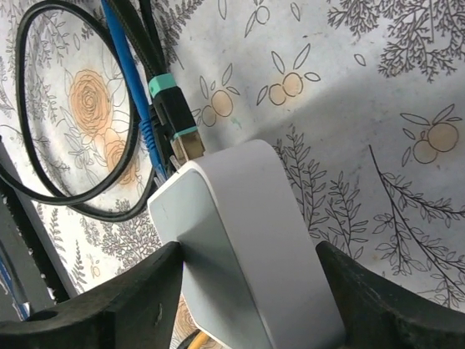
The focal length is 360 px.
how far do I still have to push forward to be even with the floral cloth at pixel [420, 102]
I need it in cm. 2.7cm or so.
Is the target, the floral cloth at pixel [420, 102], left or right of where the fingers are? I'd say right.
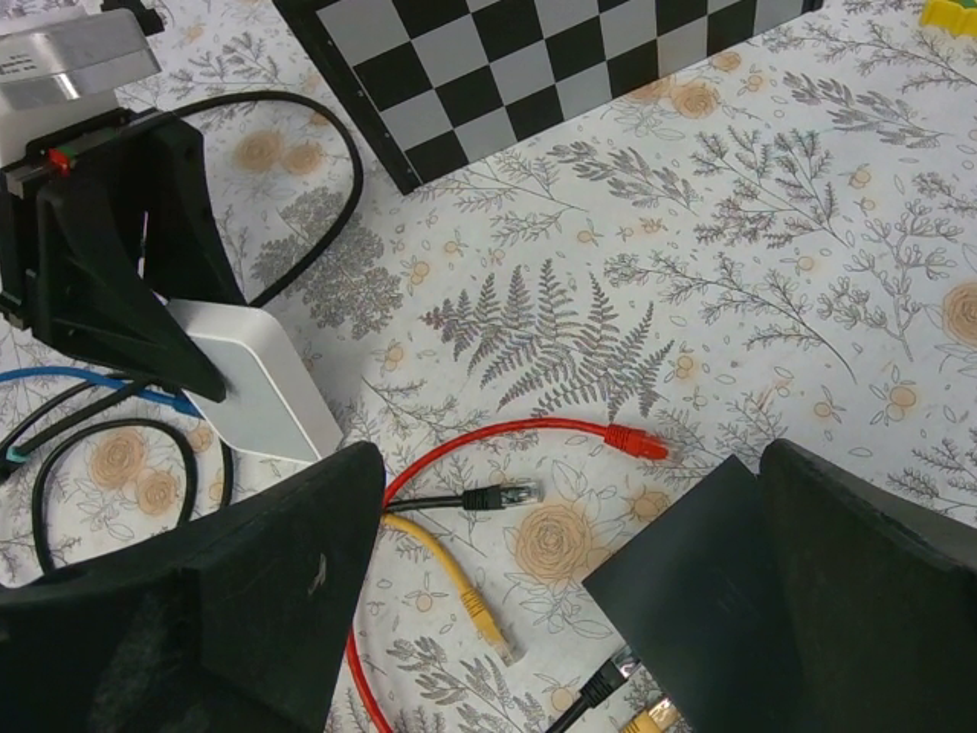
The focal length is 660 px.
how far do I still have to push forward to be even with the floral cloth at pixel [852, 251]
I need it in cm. 22.1cm or so.
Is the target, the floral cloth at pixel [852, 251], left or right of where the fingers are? I'd say right.
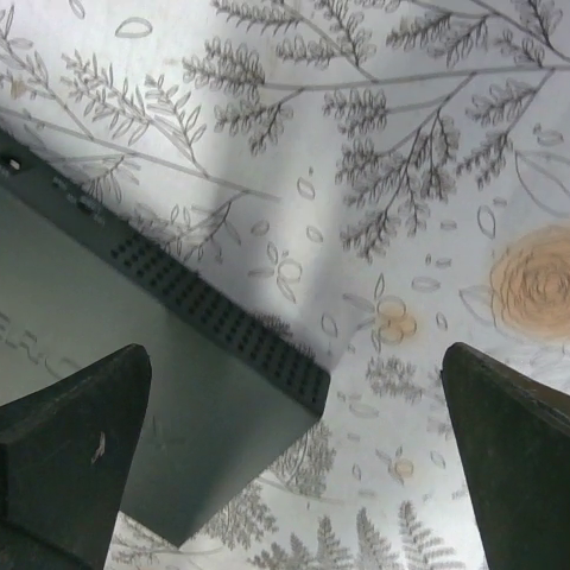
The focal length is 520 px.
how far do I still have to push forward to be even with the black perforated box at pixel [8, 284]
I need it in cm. 2.8cm or so.
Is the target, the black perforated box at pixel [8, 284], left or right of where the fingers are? I'd say left.
